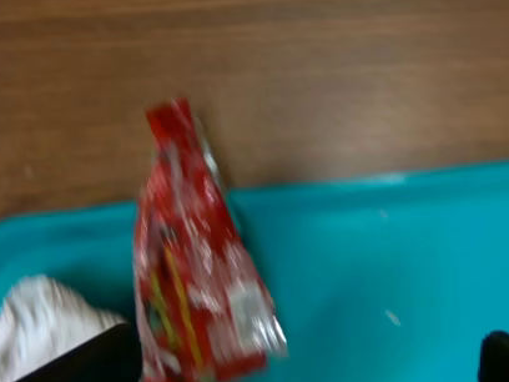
I need to line up with the red wrapper. How far sideways? Answer: Left by 4.9 centimetres
Please tell me the depth of the red wrapper as seen from the camera. Answer: 19.3 centimetres
